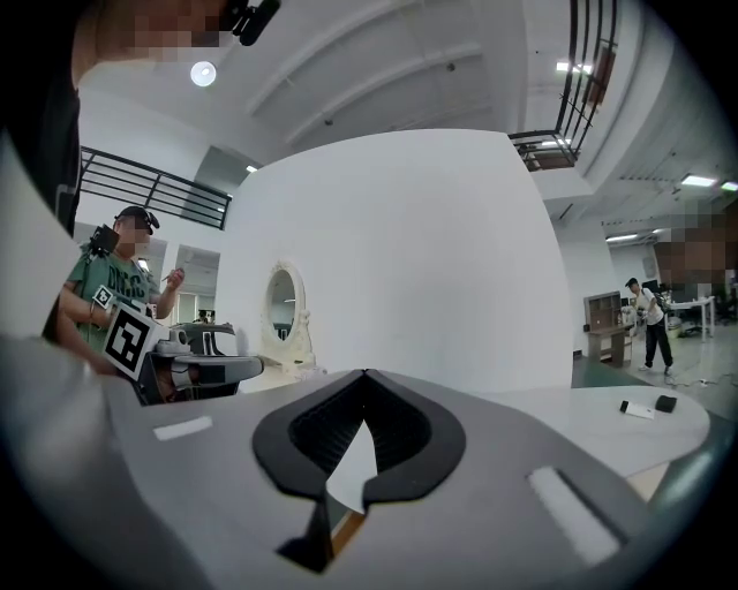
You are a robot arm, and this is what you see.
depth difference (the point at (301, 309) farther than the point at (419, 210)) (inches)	13.2
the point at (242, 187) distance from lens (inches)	99.8
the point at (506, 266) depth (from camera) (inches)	24.1
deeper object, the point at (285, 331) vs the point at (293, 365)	point at (285, 331)
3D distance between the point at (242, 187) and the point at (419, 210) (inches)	136.9
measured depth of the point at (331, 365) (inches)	40.1
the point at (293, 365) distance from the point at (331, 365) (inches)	9.3
